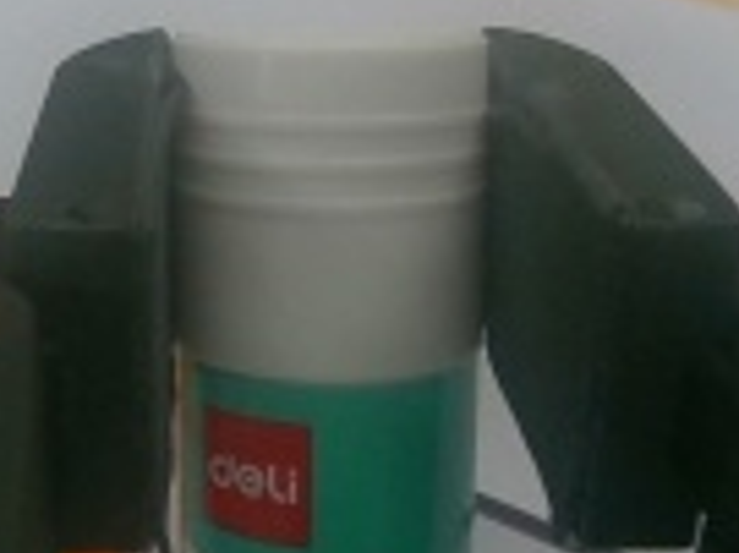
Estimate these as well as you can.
How far away does the spot at (517, 276) sit from the point where this was shot in meters?
Its depth is about 0.093 metres.
How far is the spot at (232, 188) from me, looking through this camera in meters?
It's 0.093 metres away.
Estimate the camera's range to the spot at (632, 298). I need it in meters.
It's about 0.079 metres away.
From this vantage point, how far off is the spot at (221, 429) in meters?
Its depth is about 0.095 metres.
The spot at (517, 276) from the spot at (232, 188), distance in meters?
~0.023 metres
